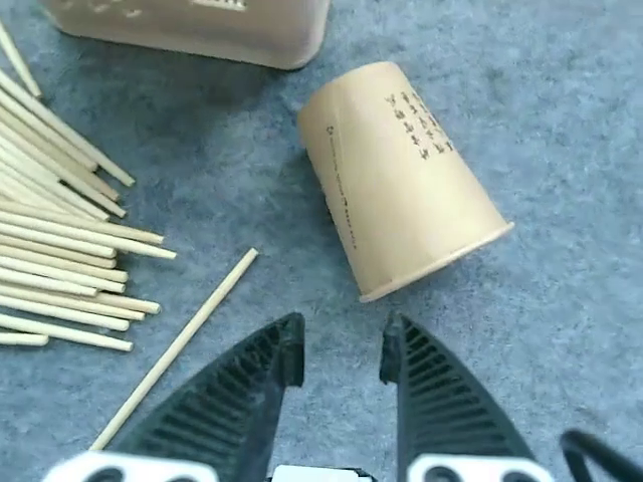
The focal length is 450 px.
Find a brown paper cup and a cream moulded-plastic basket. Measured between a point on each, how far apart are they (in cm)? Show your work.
Brown paper cup: at (409, 208), depth: about 17.4 cm
Cream moulded-plastic basket: at (277, 34), depth: about 21.3 cm
Gap across the image: about 10.1 cm
Depth gap = 21.3 - 17.4 = 3.9 cm
Total distance = sqrt(gap across the image^2 + depth gap^2) = sqrt(10.1^2 + 3.9^2) = 10.8 cm
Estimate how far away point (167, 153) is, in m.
0.238
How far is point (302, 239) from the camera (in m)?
0.239
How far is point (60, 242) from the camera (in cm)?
22.6
